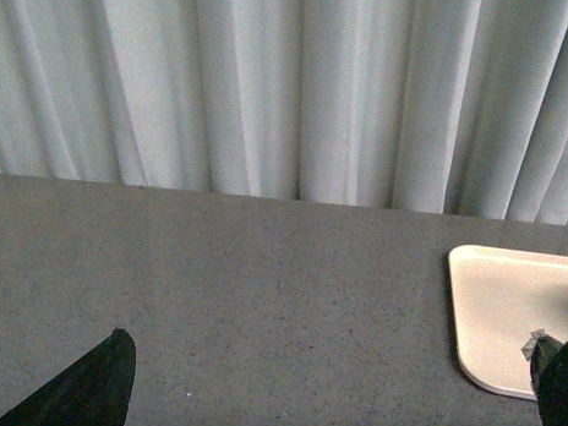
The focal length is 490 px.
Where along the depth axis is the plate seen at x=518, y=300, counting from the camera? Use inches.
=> 20.0in
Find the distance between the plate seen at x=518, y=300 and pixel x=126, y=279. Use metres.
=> 0.420m
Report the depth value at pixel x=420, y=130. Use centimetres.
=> 64.6cm
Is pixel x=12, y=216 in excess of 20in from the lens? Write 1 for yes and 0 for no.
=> 1
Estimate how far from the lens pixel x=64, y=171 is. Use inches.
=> 30.5in
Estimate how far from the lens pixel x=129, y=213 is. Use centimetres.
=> 67.5cm
